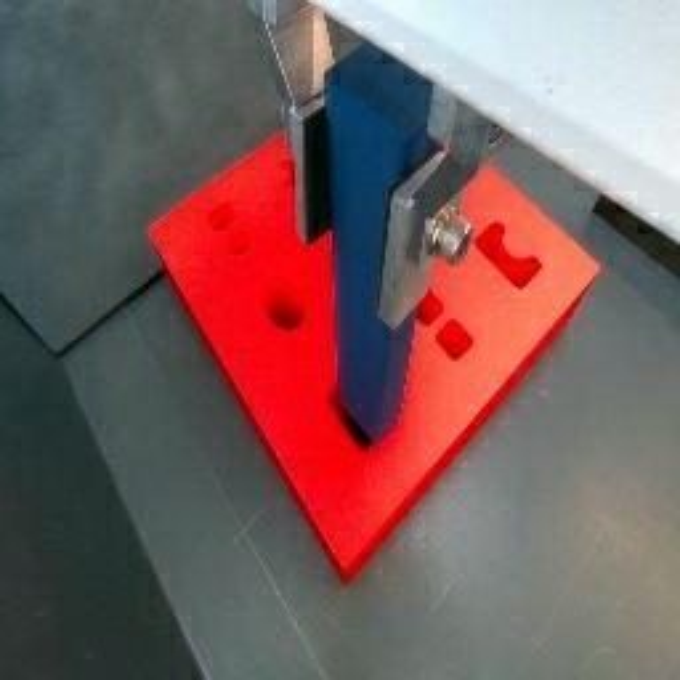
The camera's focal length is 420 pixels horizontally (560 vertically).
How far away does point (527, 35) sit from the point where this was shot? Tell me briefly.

Roughly 6.7 centimetres.

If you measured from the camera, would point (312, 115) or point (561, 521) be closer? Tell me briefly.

Going with point (312, 115).

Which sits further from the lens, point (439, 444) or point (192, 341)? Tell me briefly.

Farther: point (192, 341)

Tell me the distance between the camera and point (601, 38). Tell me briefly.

Approximately 6.1 centimetres.

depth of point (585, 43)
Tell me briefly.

It's 6.2 centimetres away.

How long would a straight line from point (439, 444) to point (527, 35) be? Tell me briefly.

It comes to 18.8 centimetres.

